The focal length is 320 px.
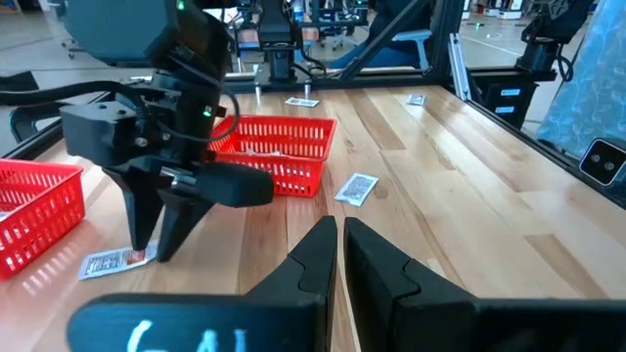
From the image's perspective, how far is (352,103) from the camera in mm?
650

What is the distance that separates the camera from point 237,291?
10.06 inches

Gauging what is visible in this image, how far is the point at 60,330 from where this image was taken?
226 mm

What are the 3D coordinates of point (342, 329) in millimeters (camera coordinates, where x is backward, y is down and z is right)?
(-221, 105, 19)

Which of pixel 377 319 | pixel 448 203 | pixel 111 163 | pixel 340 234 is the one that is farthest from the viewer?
pixel 448 203

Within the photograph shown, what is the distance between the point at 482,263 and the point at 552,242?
0.267ft

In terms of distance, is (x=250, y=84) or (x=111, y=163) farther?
(x=250, y=84)

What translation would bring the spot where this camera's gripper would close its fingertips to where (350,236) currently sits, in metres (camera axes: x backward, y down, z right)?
(0.019, -0.003, 0.000)

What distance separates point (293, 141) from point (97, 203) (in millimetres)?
248

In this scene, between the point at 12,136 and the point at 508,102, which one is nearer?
the point at 12,136

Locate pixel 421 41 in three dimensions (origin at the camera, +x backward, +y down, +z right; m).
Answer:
(-0.724, -0.315, 0.242)

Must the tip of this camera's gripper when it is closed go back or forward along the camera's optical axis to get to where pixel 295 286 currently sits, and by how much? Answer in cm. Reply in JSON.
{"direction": "back", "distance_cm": 5.0}

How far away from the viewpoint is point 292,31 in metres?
0.629

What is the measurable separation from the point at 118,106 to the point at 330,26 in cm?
271.5

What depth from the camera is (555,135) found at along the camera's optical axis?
1.763 meters

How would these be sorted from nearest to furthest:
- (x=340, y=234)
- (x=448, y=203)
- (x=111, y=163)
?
(x=111, y=163)
(x=340, y=234)
(x=448, y=203)

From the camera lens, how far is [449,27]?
0.681 meters

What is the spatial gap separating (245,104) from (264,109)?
52 millimetres

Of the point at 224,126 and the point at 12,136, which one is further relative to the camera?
the point at 12,136

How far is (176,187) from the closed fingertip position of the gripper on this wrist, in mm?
183

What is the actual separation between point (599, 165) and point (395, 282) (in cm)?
44.8

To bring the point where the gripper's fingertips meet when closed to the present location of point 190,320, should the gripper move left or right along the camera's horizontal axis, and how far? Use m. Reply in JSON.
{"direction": "left", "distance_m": 0.024}

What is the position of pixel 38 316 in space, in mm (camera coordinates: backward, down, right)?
(-237, 104, -209)

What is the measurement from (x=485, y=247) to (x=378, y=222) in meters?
0.103

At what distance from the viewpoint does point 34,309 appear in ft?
0.794

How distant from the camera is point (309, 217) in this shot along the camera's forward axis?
338 millimetres

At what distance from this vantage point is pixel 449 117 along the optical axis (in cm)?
57.2
